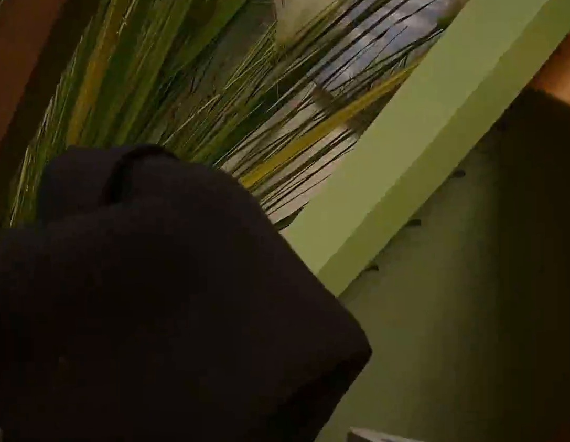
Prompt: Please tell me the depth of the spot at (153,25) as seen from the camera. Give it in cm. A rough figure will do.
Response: 53 centimeters

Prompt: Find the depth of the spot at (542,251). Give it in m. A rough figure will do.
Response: 0.30 meters

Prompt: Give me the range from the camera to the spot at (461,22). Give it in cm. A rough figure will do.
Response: 25 centimeters

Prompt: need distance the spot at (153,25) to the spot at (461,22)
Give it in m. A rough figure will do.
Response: 0.37 meters

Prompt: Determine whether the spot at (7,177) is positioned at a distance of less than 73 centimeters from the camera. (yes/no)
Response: yes

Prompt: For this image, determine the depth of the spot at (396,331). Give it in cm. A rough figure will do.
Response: 31 centimeters

